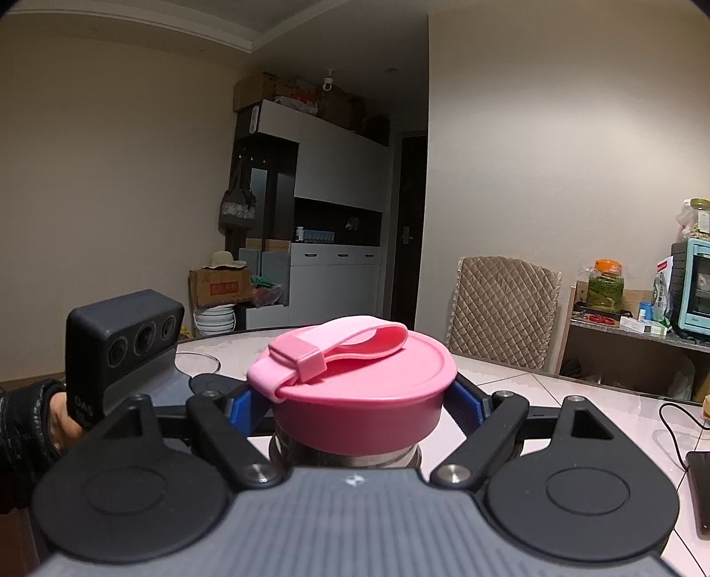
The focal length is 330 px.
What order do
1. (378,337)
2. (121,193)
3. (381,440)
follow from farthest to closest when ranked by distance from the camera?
(121,193)
(378,337)
(381,440)

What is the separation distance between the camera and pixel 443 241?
1.47 metres

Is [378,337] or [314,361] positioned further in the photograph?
[378,337]

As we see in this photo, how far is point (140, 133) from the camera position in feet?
5.45

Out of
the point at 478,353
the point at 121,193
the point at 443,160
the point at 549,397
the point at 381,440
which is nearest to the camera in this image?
the point at 381,440

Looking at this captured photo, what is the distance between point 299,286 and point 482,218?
1600 millimetres

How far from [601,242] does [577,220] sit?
0.13 metres

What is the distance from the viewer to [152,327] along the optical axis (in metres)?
0.17

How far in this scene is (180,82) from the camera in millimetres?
1758

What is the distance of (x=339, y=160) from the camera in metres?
2.66

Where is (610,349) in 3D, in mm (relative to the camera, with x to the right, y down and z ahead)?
(923, 181, 930)

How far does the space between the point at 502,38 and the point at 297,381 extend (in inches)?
69.85

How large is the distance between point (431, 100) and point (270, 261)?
170.8 cm

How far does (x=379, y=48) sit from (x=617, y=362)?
7.368ft

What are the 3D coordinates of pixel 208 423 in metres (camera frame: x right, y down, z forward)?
(-0.039, 0.033, 0.078)

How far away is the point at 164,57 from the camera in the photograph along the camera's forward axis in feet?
5.21

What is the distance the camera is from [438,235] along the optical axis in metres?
1.48

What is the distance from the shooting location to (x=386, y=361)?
13.4 centimetres

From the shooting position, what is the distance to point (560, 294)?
3.686ft

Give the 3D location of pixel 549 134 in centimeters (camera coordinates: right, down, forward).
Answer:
(80.4, -68.8, 107.9)

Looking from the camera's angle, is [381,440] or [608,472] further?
[381,440]

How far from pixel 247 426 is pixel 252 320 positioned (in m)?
2.27
